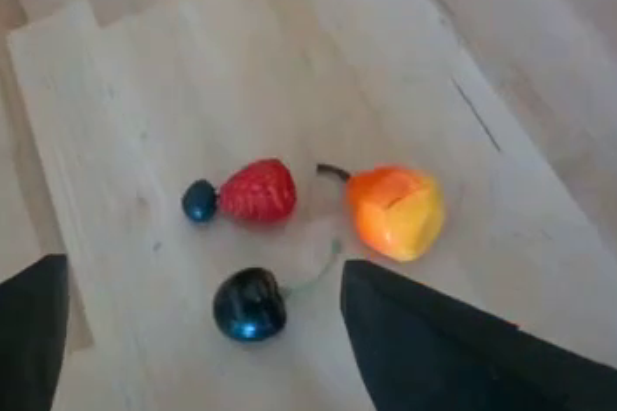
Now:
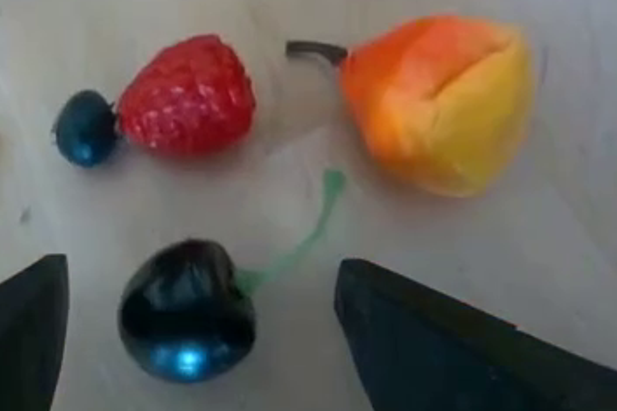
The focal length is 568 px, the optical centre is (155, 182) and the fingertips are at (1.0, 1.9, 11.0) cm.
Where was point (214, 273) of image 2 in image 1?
[267, 286]
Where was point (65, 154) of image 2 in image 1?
[186, 214]
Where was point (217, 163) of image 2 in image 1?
[272, 228]
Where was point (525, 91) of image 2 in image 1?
[434, 212]
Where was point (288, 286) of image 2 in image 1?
[306, 298]
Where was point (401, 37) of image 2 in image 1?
[375, 175]
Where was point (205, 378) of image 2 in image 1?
[258, 339]
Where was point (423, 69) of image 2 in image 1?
[384, 193]
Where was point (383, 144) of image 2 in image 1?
[363, 229]
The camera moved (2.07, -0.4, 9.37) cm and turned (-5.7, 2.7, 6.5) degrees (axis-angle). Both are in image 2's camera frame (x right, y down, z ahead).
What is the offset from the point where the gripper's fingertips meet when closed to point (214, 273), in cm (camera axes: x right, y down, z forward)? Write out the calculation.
In image 1: (267, 286)
Lens distortion: small
Without the rotation = (267, 286) rotated by (5.7, -2.7, -6.5) degrees = (246, 216)
Disparity in y = 216 − 273 = -57 px
Pixels from centre = 216 − 182 = 34 px
Depth = (focal length × move down − pixels from centre × move ahead) ÷ disparity = (568 × (-0.4) − 34 × 9.37) ÷ (-57) = (-227.2 − 318.58) ÷ (-57) = -545.78 ÷ (-57) = 9.6 cm
Right of the camera = (x − centre x) × depth ÷ focal length = (214 − 155) × 9.6 ÷ 568 = 1.0 cm
Down from the camera = (y − centre y) × depth ÷ focal length = (273 − 182) × 9.6 ÷ 568 = 1.5 cm
From the fingertips = (right, down, depth) − fingertips = (1.0, 1.5, 9.6) − (1.0, 1.9, 11.0) = (0.0, -0.4, -1.4) cm
Between the fingers? yes
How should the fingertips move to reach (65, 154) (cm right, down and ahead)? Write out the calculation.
In image 1: (186, 214)
Lens distortion: small
Without the rotation = (186, 214) rotated by (5.7, -2.7, -6.5) degrees = (159, 155)
Disparity in x = 159 − 65 = 94 px
Pixels from centre = 159 − 155 = 4 px
Depth = (focal length × move right − pixels from centre × move ahead) ÷ disparity = (568 × 2.07 − 4 × 9.37) ÷ 94 = (1175.76 − 37.48) ÷ 94 = 1138.28 ÷ 94 = 12.1 cm
Right of the camera = (x − centre x) × depth ÷ focal length = (65 − 155) × 12.1 ÷ 568 = -1.9 cm
Down from the camera = (y − centre y) × depth ÷ focal length = (154 − 182) × 12.1 ÷ 568 = -0.6 cm
From the fingertips = (right, down, depth) − fingertips = (-1.9, -0.6, 12.1) − (1.0, 1.9, 11.0) = (-2.9, -2.5, 1.1) cm
Between the fingers? no
